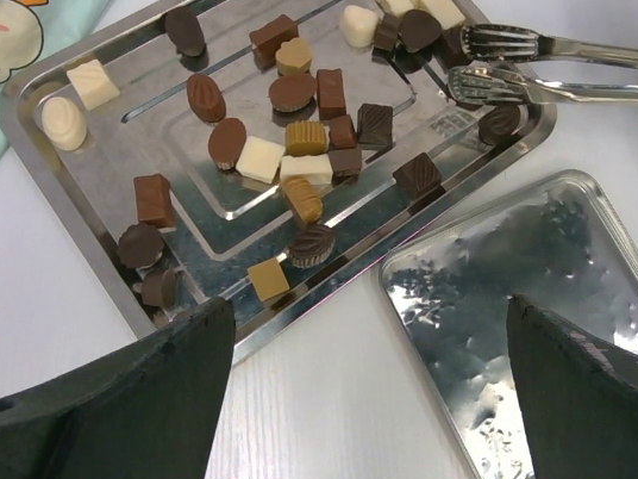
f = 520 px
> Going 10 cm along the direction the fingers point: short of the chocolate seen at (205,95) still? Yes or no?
yes
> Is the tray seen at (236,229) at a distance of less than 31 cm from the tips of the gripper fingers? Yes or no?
yes
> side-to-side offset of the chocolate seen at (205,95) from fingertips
left by 11.8 cm
